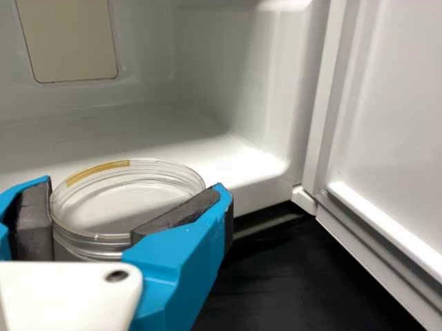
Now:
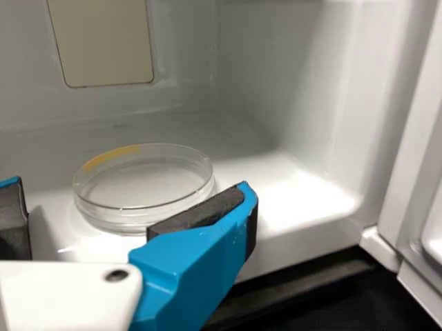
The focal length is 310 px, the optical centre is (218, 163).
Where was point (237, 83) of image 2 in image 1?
[193, 78]
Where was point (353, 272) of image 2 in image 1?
[286, 220]
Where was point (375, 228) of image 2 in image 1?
[301, 186]
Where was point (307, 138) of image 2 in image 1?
[250, 120]
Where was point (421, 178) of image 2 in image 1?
[324, 141]
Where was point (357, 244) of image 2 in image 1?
[289, 199]
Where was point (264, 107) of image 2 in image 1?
[216, 97]
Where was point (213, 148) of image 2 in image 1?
[175, 133]
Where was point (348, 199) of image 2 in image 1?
[280, 164]
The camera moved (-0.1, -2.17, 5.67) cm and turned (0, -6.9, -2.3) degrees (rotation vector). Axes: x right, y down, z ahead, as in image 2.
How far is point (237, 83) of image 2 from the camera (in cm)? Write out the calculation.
Match in image 1: (193, 78)
Lens distortion: small
Without the rotation = (193, 78) rotated by (0, 6.9, 2.3) degrees = (234, 78)
Parallax in y = 78 - 83 = -5 px, too small to triangulate
Depth by eye ≈ 36.2 cm
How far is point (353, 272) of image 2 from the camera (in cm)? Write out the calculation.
Match in image 1: (286, 220)
Lens distortion: small
Without the rotation = (286, 220) rotated by (0, 6.9, 2.3) degrees = (324, 225)
Parallax in y = 225 - 272 = -47 px
Pixels from centre = 225 - 163 = 62 px
Depth = (focal length × move down - pixels from centre × move ahead) / parallax = (310 × (-2.17) - 62 × 5.67) / (-47) = (-672.7 - 351.54) / (-47) = -1024.24 / (-47) = 21.8 cm
